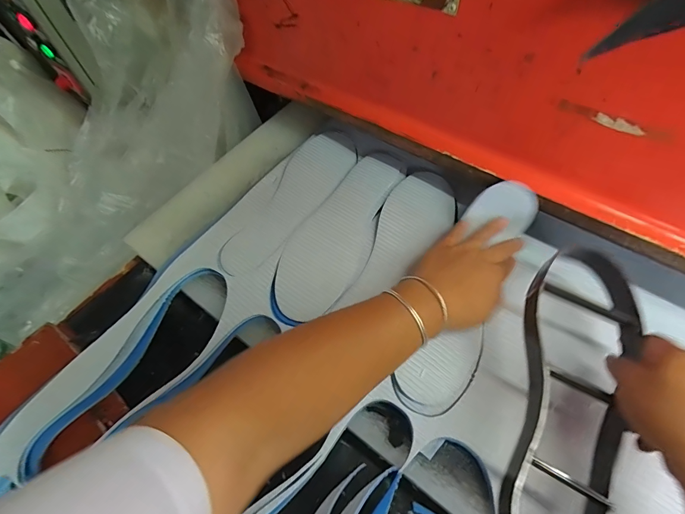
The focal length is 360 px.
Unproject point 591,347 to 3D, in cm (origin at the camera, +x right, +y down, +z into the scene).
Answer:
(25.4, 9.3, 36.7)

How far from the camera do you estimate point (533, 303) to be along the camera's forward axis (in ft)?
1.138

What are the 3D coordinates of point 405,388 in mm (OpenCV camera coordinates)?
(65, 135, 369)

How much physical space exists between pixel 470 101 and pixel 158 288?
42.7cm

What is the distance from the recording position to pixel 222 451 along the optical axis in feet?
0.734

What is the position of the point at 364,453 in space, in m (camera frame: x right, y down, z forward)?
(0.024, 0.213, 0.391)

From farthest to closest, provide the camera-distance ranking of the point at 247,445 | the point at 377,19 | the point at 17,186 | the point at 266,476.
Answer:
the point at 17,186 > the point at 377,19 > the point at 266,476 > the point at 247,445

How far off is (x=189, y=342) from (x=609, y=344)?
18.86 inches

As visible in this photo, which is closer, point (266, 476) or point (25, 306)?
point (266, 476)

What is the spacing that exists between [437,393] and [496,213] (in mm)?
216

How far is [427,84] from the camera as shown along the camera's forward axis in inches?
16.40

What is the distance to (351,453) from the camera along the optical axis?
0.390 meters

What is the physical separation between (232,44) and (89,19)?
9.57 inches

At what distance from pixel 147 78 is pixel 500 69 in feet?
1.728

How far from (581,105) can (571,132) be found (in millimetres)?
27

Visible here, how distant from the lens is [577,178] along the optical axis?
37.2 cm

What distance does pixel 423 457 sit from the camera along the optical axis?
1.157 feet

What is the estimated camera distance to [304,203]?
498 millimetres

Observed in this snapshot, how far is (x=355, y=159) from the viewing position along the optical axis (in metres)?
0.539

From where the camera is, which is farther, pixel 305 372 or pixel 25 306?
pixel 25 306

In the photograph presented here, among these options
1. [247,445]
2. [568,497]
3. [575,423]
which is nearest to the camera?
[247,445]

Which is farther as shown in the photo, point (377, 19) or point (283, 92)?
point (283, 92)

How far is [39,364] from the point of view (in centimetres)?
46.1
